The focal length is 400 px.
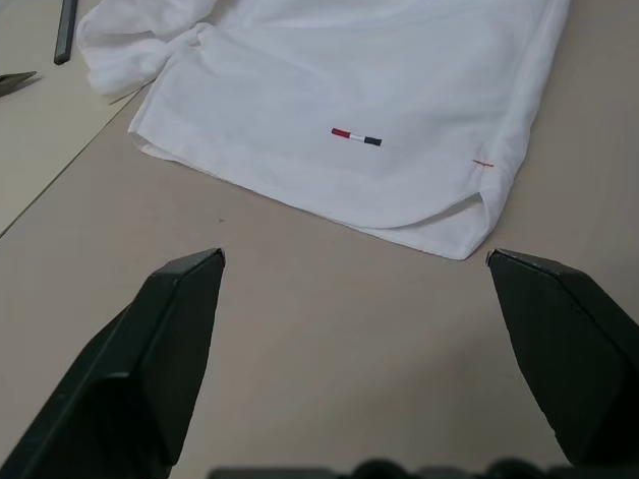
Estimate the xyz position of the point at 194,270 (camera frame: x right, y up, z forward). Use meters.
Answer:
(-0.025, -0.006, 0.081)

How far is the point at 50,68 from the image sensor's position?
433 millimetres

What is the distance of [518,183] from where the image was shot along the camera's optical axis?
0.191 m

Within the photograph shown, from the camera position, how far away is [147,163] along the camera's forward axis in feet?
0.974

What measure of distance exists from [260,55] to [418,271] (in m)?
0.209

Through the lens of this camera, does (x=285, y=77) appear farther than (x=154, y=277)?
Yes

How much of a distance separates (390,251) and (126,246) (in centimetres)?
17.4

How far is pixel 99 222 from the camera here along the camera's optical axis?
0.284 metres

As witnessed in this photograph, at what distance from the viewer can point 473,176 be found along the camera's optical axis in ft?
0.647

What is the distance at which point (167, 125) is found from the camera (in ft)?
0.989

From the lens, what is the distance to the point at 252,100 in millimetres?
283

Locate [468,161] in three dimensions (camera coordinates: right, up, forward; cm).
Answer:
(7.5, 4.0, 20.2)

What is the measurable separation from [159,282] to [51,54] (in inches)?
20.20

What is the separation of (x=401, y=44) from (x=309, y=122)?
3.10 inches

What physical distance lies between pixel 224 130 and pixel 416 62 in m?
0.134

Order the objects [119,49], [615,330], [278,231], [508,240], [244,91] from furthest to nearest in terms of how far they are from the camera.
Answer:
[119,49], [244,91], [278,231], [508,240], [615,330]

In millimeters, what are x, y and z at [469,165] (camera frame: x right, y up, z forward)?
(75, 37, 201)

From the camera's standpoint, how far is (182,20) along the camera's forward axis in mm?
346

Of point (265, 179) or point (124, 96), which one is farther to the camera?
point (124, 96)

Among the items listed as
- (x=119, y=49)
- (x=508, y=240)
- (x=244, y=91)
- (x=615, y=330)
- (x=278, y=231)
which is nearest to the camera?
(x=615, y=330)

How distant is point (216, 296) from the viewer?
98mm

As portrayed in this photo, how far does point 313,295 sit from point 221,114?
0.528ft

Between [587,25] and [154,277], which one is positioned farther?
[587,25]
